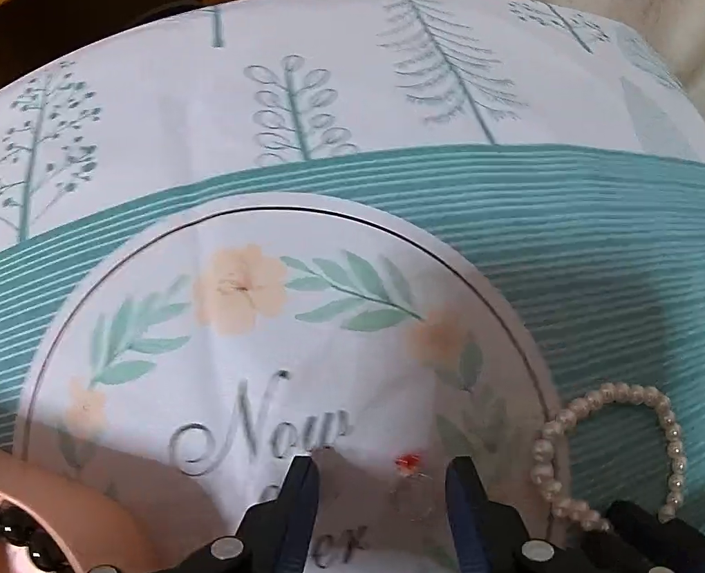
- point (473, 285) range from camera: 14.7 centimetres
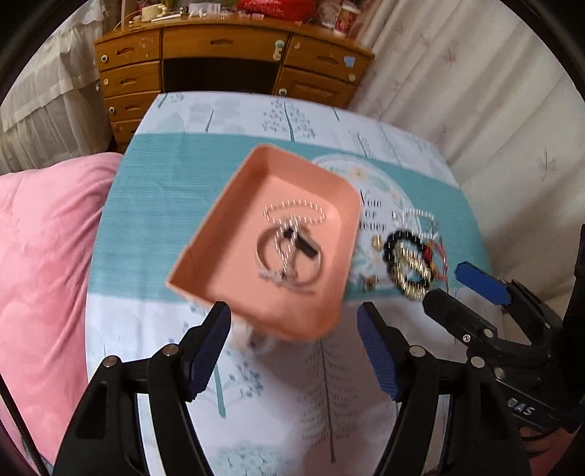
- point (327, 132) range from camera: 33.7 centimetres
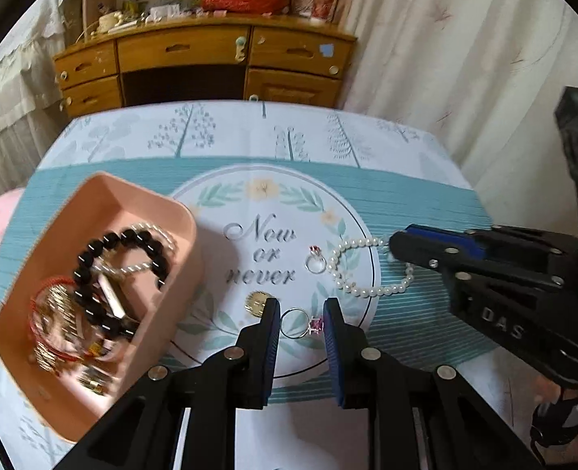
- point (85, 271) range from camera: 12.6 centimetres
